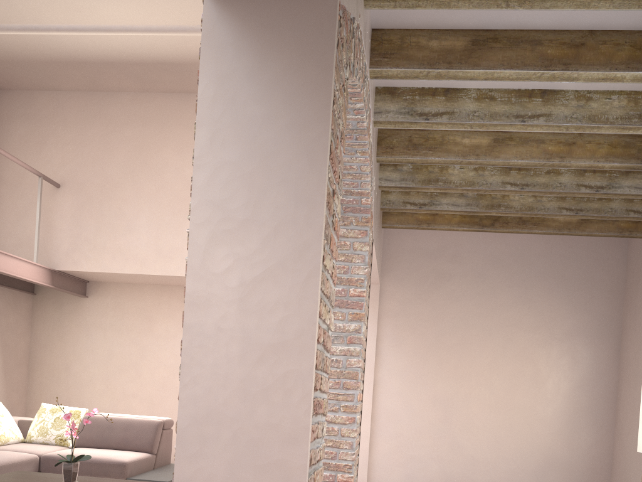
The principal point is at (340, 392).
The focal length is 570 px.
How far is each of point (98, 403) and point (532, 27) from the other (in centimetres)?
623

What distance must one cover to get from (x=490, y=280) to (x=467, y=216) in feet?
2.85

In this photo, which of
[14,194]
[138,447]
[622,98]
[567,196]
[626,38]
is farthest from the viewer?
[14,194]

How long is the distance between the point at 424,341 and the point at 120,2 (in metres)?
4.10

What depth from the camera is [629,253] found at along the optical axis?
5.82 metres

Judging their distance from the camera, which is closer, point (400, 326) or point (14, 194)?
point (400, 326)

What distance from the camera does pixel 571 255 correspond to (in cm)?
592

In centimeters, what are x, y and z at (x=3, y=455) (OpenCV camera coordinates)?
(-273, 50, 461)

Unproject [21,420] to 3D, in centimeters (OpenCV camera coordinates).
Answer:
(-320, 27, 569)

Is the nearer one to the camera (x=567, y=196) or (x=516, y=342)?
(x=567, y=196)

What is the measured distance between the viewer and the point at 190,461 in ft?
5.35

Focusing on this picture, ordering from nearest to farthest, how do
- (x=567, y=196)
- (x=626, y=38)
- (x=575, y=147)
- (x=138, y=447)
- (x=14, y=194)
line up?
(x=626, y=38), (x=575, y=147), (x=567, y=196), (x=138, y=447), (x=14, y=194)

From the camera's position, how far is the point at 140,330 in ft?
23.2

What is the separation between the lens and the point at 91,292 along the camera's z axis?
7134 millimetres

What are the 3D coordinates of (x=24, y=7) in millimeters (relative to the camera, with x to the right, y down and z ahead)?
(-2772, -3374, 4983)

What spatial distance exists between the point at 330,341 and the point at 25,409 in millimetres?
6592

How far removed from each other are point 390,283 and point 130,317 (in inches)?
131

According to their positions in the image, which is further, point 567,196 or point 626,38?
point 567,196

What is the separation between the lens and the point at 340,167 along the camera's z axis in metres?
1.95

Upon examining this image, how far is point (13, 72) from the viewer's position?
610cm

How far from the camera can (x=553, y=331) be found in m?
5.94

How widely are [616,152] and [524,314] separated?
93.6 inches

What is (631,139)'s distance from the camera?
12.2 ft
